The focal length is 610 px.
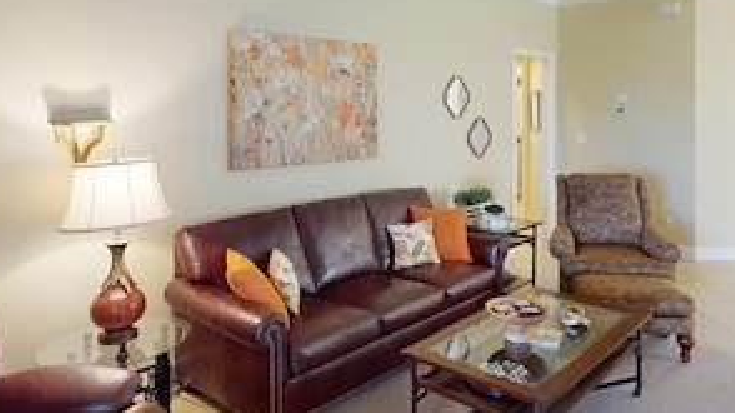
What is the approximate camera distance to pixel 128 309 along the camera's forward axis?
2698mm

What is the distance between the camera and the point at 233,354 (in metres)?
2.90

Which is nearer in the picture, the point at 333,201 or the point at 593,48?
the point at 333,201

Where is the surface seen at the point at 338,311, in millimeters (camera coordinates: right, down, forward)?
(-127, 515, 3137)

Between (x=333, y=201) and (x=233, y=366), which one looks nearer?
(x=233, y=366)

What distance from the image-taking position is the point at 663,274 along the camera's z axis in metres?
3.81

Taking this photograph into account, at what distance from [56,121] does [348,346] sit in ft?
5.67

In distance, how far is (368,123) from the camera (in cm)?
434

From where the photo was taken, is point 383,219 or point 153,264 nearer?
point 153,264

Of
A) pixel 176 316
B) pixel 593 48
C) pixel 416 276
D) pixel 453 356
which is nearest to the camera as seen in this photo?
pixel 453 356

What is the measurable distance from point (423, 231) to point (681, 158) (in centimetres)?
311

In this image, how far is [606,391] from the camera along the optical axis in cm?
316

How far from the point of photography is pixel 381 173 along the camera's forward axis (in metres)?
4.55

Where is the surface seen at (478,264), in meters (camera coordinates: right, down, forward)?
(0.76, 0.37, 4.07)

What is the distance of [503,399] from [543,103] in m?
4.51

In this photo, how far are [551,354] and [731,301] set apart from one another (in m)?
2.69

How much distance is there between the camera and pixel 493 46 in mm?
5449

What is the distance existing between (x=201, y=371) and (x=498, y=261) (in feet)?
6.41

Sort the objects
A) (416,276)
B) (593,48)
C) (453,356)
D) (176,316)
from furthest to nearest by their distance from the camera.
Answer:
(593,48) > (416,276) > (176,316) > (453,356)

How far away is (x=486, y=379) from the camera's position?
2.43 metres

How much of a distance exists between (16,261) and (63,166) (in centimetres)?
47

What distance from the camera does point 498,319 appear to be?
301 centimetres

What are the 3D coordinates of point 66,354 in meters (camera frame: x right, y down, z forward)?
(-1.23, 0.60, 2.68)
